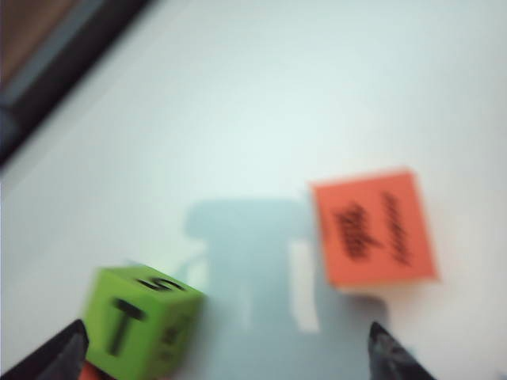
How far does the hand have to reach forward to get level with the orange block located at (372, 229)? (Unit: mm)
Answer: 79 mm
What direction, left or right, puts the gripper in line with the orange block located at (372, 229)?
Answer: Right
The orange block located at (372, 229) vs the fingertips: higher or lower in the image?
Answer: Higher
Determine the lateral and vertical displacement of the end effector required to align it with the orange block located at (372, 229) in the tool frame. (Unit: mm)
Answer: Right 63 mm, down 21 mm
